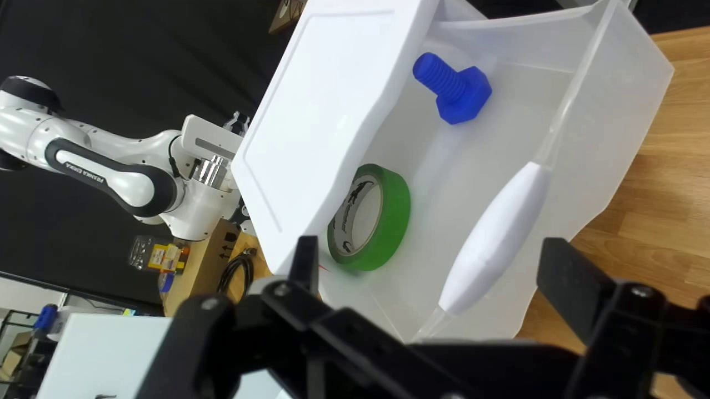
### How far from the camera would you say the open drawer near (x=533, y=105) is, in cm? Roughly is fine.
30 cm.

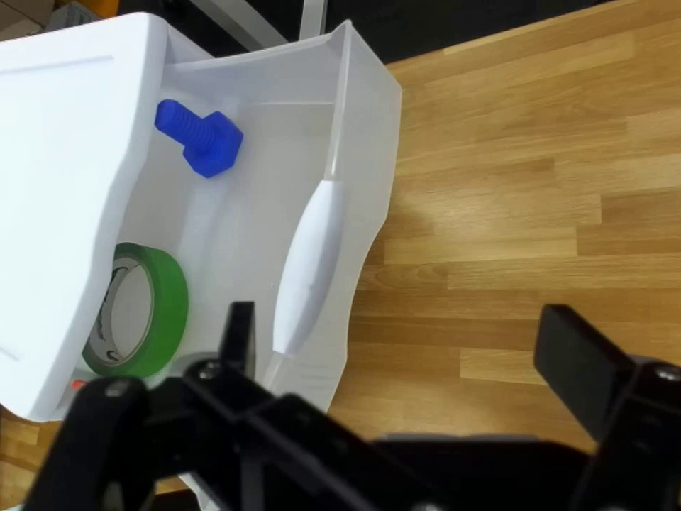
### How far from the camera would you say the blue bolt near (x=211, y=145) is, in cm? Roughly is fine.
38 cm.

